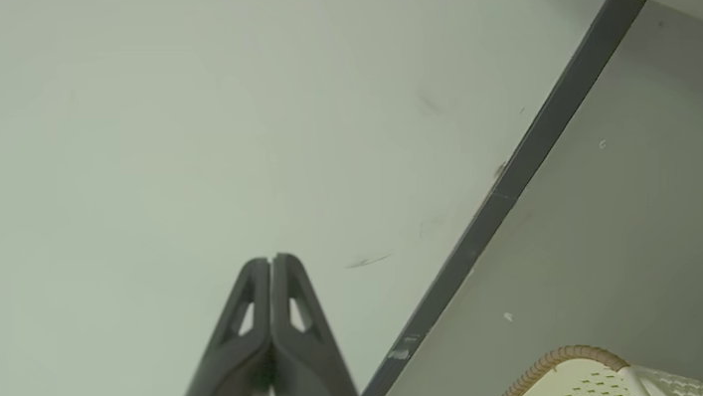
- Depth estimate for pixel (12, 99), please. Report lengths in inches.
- Approx. 19.3 in
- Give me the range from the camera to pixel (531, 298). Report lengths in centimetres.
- Approx. 67.2 cm
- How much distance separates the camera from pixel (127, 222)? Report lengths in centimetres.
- Approx. 62.6 cm
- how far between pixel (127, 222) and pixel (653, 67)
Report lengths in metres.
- Approx. 0.624 m
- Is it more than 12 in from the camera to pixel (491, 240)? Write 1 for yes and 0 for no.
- 1
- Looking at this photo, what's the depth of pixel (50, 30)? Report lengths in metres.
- Approx. 0.462 m
